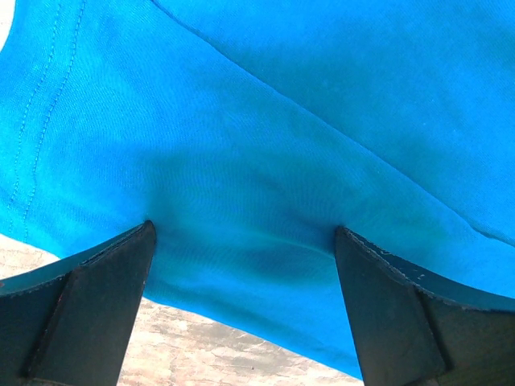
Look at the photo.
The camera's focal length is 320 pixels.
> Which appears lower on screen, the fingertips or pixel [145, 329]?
Pixel [145, 329].
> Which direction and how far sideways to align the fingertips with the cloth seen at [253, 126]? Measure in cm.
0.4 centimeters to the right.
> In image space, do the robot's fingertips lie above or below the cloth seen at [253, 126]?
Below.
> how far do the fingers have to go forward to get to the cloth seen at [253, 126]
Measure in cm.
1.8 centimeters.
